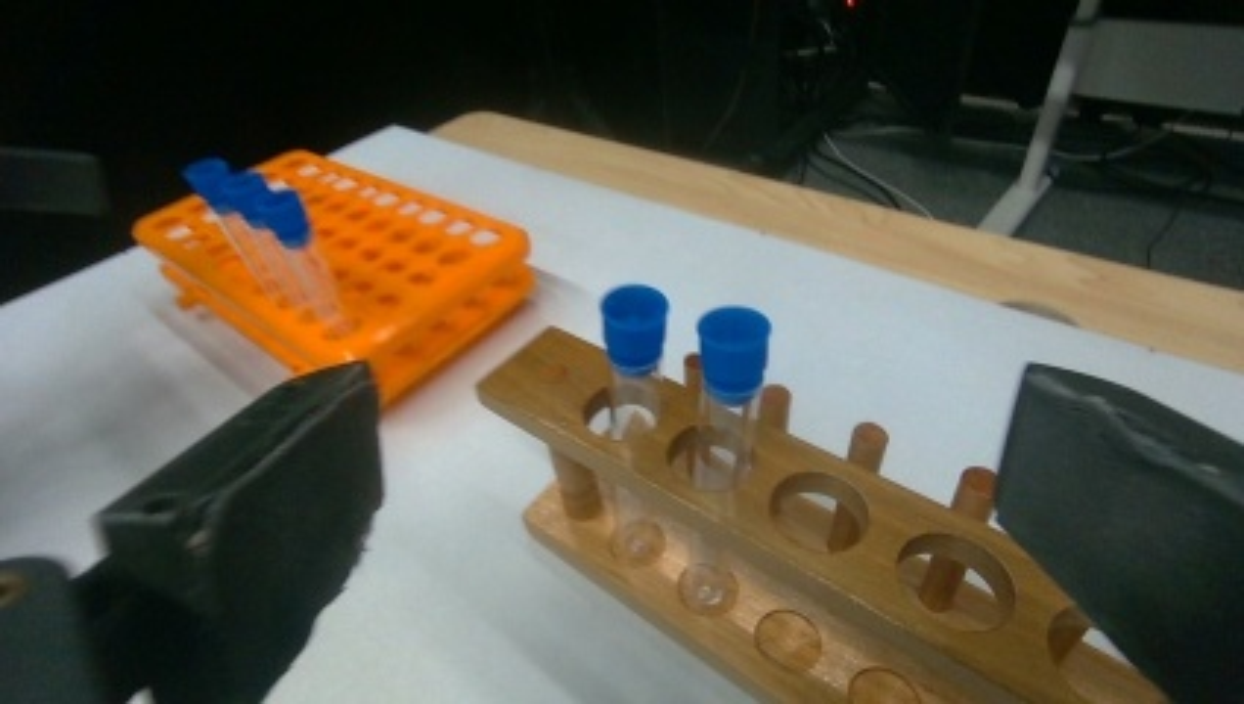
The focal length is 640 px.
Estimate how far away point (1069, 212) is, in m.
1.460
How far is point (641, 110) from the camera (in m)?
1.621
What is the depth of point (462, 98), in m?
1.486
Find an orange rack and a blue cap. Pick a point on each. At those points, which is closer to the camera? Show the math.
Orange rack: at (426, 259), depth ≈ 32.7 cm
Blue cap: at (632, 303), depth ≈ 15.5 cm
Compare the depths: 15.5 < 32.7
Closer: blue cap
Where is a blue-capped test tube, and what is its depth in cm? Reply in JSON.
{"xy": [732, 330], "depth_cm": 14.3}
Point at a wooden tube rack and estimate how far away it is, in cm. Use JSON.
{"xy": [831, 635], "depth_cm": 19.6}
